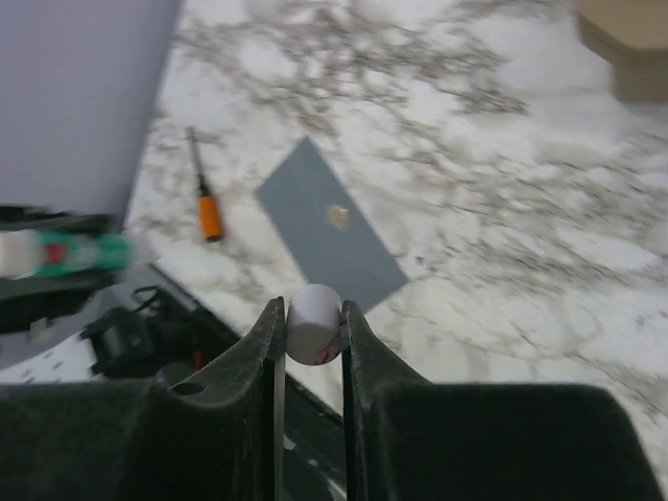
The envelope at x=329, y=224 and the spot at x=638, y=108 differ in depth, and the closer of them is the spot at x=638, y=108.
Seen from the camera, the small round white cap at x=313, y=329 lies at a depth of 12.9 cm.
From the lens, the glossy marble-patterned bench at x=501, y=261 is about 38.6 cm away.
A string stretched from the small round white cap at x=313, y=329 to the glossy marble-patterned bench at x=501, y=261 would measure 30.5 cm.
